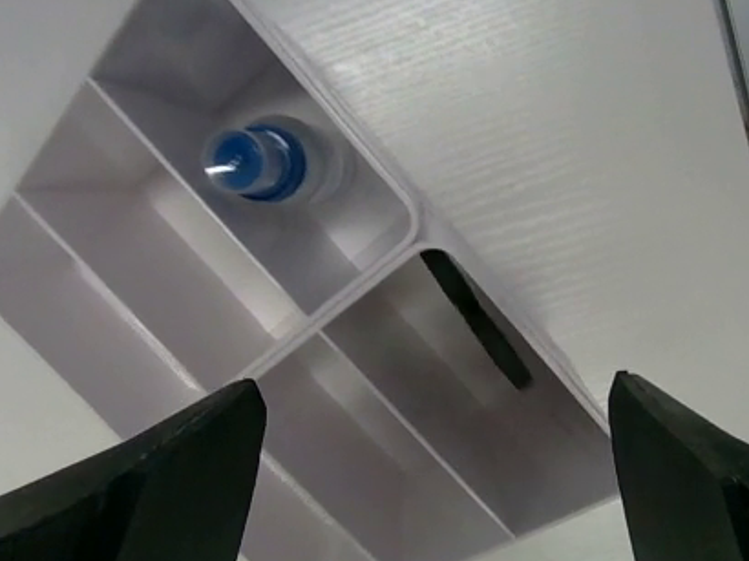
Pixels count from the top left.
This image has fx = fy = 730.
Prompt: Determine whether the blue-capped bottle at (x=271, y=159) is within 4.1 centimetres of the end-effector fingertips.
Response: no

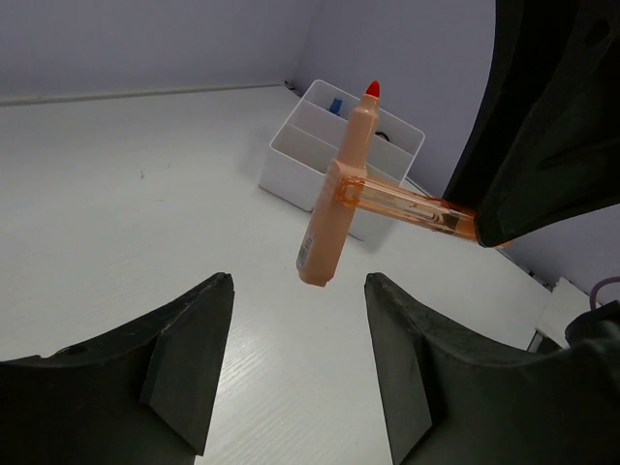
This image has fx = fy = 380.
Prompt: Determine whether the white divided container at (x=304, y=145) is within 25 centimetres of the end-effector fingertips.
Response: no

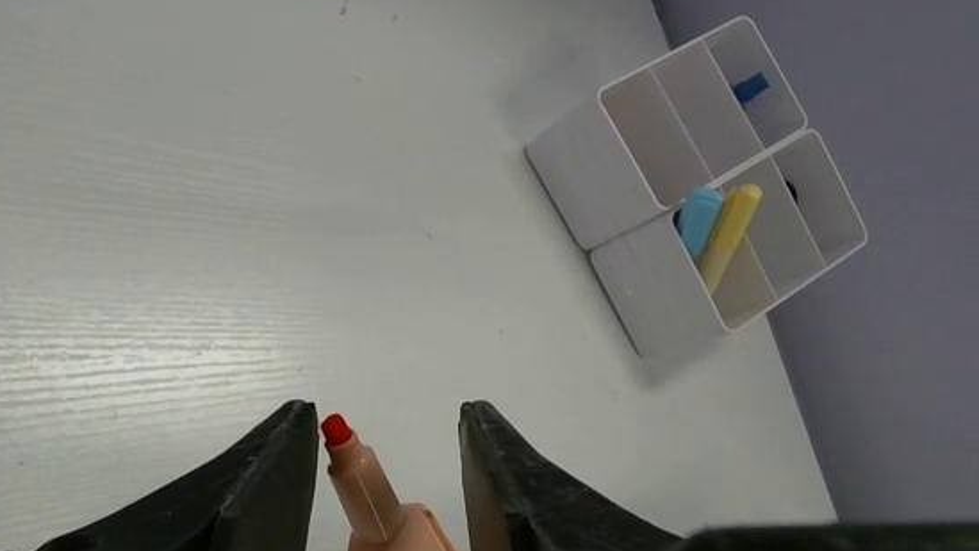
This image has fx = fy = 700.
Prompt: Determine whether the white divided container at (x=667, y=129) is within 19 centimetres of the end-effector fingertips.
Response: no

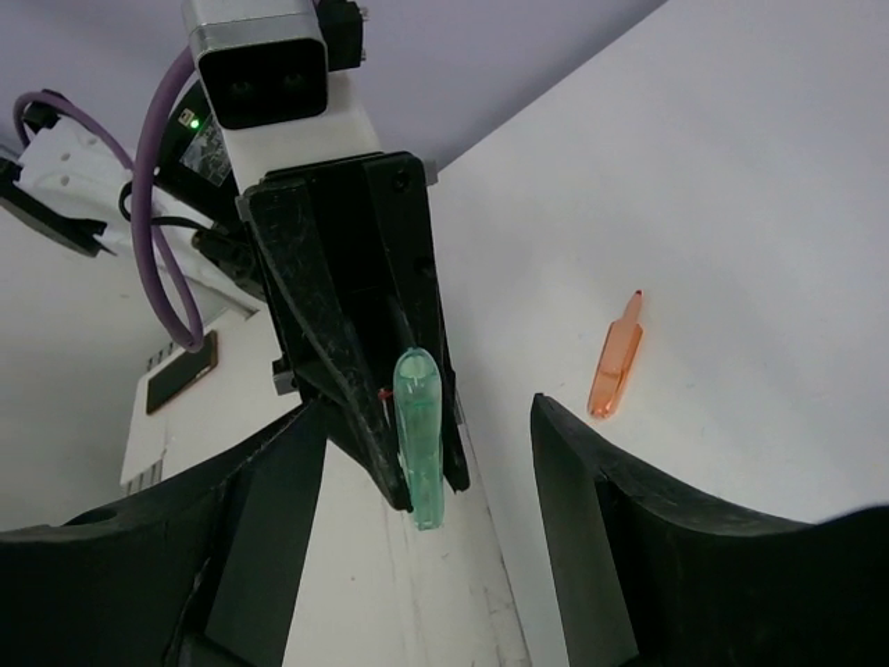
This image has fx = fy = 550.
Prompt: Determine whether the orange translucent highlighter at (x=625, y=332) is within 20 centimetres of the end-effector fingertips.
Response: no

